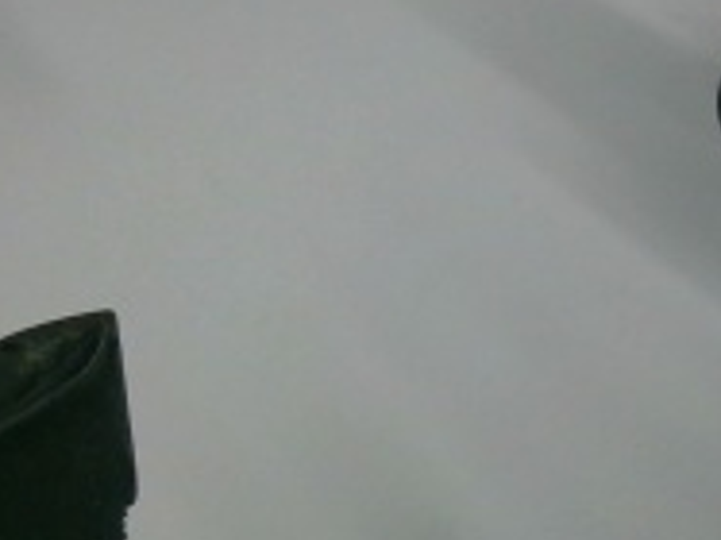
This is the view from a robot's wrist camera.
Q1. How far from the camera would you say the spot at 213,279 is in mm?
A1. 236 millimetres.

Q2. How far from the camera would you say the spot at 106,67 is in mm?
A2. 308 millimetres.

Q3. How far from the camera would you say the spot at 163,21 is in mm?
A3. 321 millimetres.

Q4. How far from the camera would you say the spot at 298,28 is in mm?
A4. 303 millimetres.

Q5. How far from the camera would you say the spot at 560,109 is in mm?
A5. 254 millimetres.

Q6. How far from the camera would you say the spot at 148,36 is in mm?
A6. 315 millimetres.

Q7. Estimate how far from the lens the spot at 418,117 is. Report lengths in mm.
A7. 263 millimetres.

